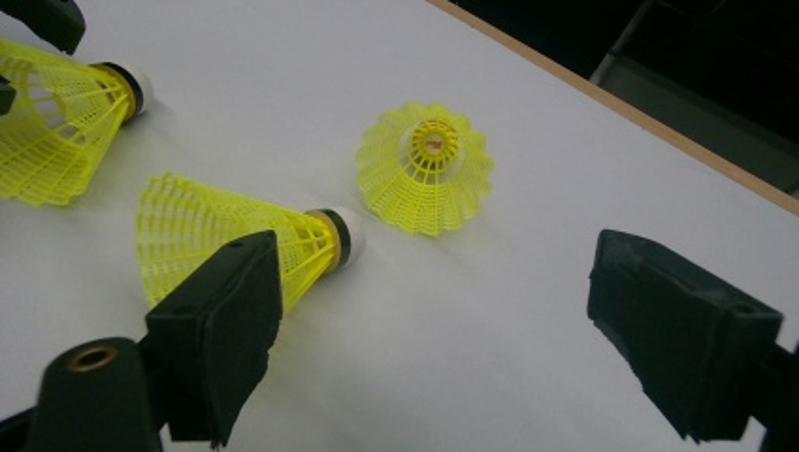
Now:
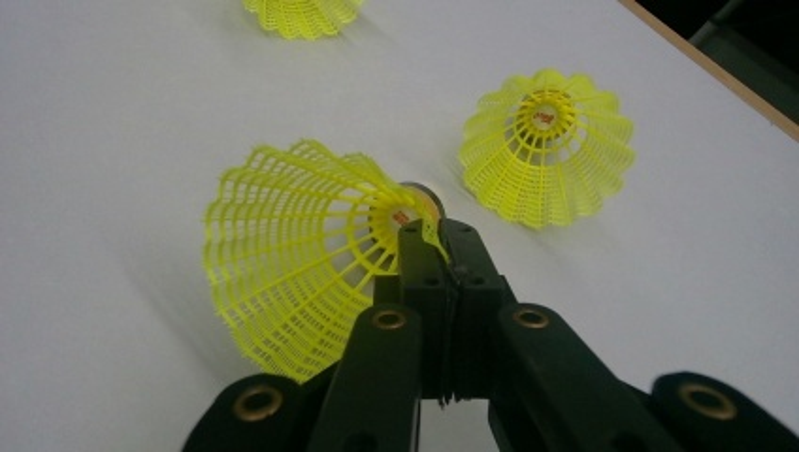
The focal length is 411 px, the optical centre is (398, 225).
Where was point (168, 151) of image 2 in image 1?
[93, 209]
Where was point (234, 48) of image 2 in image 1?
[153, 116]
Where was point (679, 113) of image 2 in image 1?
[562, 129]
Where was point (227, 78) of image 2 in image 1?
[146, 142]
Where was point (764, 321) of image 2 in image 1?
hidden
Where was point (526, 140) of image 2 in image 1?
[422, 164]
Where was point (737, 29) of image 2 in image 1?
[632, 57]
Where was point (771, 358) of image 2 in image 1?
hidden
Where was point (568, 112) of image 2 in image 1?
[451, 137]
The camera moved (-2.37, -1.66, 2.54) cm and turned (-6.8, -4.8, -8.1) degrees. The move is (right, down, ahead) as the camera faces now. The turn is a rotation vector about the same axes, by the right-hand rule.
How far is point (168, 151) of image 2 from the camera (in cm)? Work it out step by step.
Same point in image 1: (93, 209)
Lens distortion: small
Corrected for the turn = (93, 209) rotated by (6.8, 4.8, 8.1) degrees = (147, 123)
Parallax in y = 123 - 151 = -28 px
Pixels from centre = 123 - 225 = -102 px
Depth = (focal length * move down - pixels from centre * move ahead) / parallax = (411 * (-1.66) - (-102) * 2.54) / (-28) = (-682.26 - (-259.08)) / (-28) = -423.18 / (-28) = 15.1 cm
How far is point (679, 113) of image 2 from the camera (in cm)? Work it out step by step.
Same point in image 1: (562, 129)
Lens distortion: small
Corrected for the turn = (562, 129) rotated by (6.8, 4.8, 8.1) degrees = (626, 100)
Parallax in x = 626 - 679 = -53 px
Pixels from centre = 626 - 398 = 228 px
Depth = (focal length * move right - pixels from centre * move ahead) / parallax = (411 * (-2.37) - 228 * 2.54) / (-53) = (-974.07 - 579.12) / (-53) = -1553.19 / (-53) = 29.3 cm
